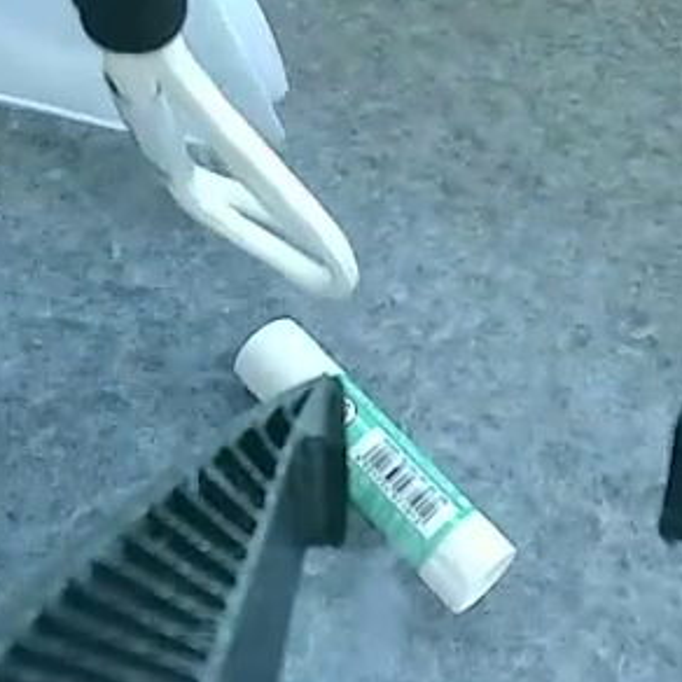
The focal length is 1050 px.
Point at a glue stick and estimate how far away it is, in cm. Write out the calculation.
Position in the image: (426, 517)
Edge pixels: (250, 338), (491, 588)
Apparent size = sqrt((491 - 250)**2 + (588 - 338)**2) = 347 px
Real size ~ 8.3 cm
Distance = focal length * real size / apparent size = 1050 * 8.3 / 347 = 25.1 cm
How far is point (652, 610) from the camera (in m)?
0.247
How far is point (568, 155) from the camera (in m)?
0.331
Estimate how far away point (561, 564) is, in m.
0.252
